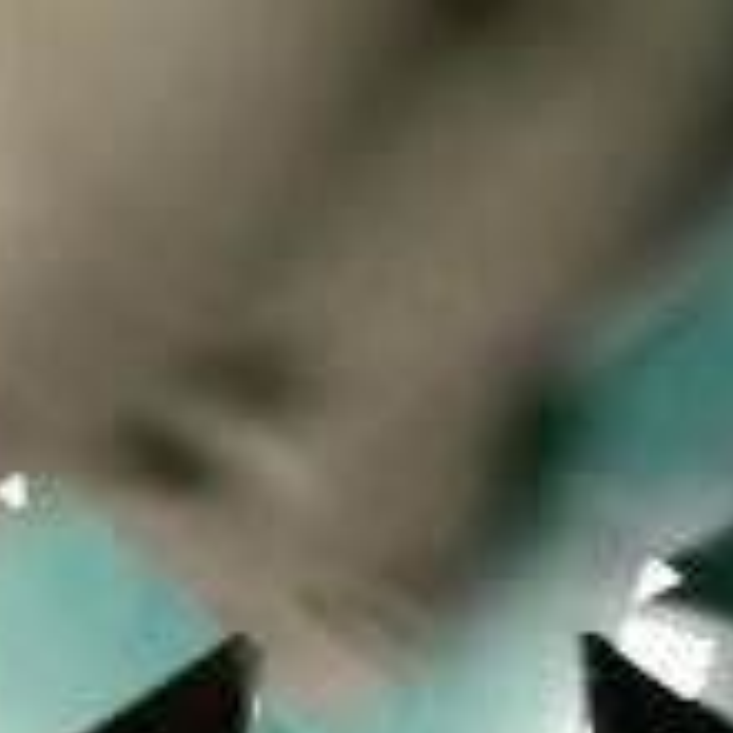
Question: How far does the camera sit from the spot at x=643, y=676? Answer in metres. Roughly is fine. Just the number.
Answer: 0.15

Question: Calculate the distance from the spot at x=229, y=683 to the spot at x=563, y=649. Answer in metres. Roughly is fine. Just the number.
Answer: 0.03

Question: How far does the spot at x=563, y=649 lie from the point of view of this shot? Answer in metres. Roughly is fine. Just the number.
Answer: 0.16

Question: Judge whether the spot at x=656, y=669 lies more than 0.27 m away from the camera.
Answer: no

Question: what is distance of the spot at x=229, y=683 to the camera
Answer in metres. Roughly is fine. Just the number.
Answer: 0.15

